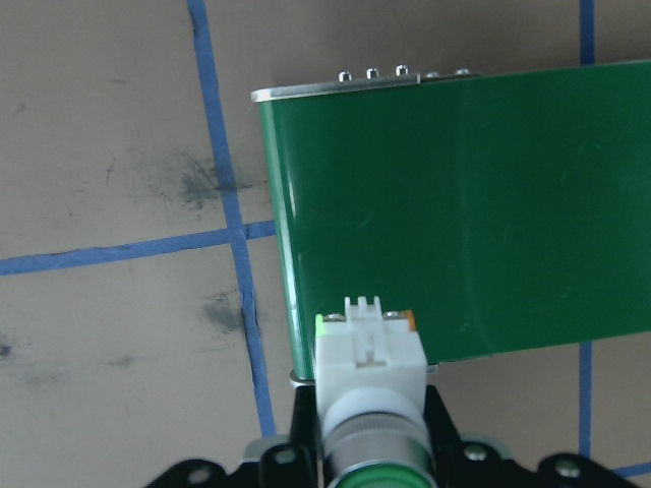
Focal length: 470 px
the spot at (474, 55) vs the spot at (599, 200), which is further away spot at (474, 55)
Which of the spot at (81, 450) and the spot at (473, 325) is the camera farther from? spot at (81, 450)
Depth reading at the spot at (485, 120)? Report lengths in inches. 9.5
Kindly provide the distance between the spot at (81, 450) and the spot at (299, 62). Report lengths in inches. 12.0
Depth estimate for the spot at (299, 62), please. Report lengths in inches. 11.4
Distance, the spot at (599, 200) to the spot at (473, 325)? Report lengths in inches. 3.8
